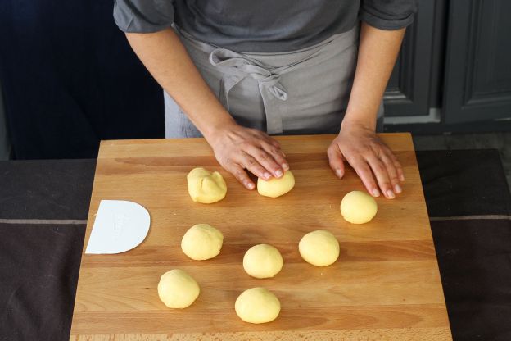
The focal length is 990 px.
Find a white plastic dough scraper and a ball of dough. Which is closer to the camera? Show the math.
White plastic dough scraper: pixel (118, 227), depth ~ 173.0 cm
Ball of dough: pixel (257, 306), depth ~ 154.3 cm
Compare the depths: 154.3 < 173.0
Closer to the camera: ball of dough
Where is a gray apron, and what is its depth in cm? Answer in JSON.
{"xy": [274, 86], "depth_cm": 194.2}
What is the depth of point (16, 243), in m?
1.922
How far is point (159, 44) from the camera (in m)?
1.844
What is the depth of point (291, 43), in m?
1.894
